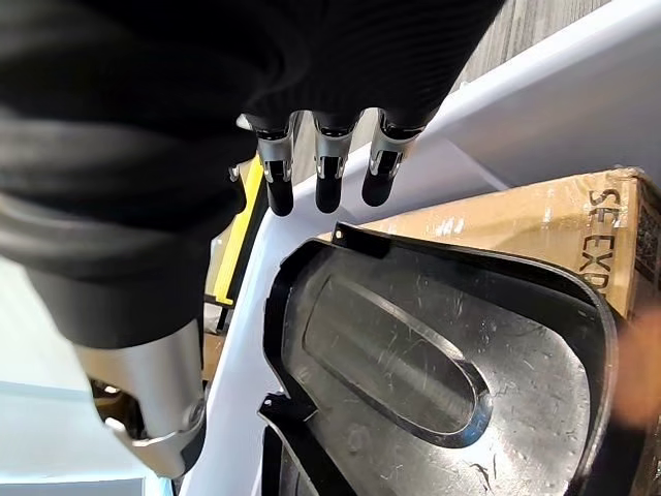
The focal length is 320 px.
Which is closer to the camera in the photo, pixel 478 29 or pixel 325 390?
pixel 478 29

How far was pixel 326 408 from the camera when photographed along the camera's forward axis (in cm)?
24.3

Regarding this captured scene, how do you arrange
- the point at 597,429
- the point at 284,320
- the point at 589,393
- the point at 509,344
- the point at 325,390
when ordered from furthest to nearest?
the point at 284,320 > the point at 325,390 > the point at 509,344 > the point at 589,393 > the point at 597,429

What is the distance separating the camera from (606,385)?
96 mm

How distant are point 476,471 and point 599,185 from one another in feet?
0.49

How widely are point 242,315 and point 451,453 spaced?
0.33 meters

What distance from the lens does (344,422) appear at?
0.738ft

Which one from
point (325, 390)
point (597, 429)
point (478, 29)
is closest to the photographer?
point (478, 29)

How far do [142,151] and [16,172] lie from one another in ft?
0.06

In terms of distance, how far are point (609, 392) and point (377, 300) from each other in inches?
5.68

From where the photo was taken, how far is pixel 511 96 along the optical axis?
17.5 cm

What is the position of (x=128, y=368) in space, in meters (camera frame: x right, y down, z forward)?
(-0.038, 0.021, 0.067)

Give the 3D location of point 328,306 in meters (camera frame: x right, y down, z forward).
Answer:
(0.012, 0.037, 0.279)

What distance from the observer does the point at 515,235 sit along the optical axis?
0.19 metres

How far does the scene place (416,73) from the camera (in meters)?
0.07

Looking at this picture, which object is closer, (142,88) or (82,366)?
(142,88)

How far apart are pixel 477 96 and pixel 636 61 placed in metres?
0.07

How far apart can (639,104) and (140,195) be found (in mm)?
219

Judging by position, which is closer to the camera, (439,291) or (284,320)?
(439,291)

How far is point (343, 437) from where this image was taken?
0.22 metres

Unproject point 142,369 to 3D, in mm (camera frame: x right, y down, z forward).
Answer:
(-36, 22, 68)

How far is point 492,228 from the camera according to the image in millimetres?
205

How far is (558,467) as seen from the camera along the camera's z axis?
0.12 metres
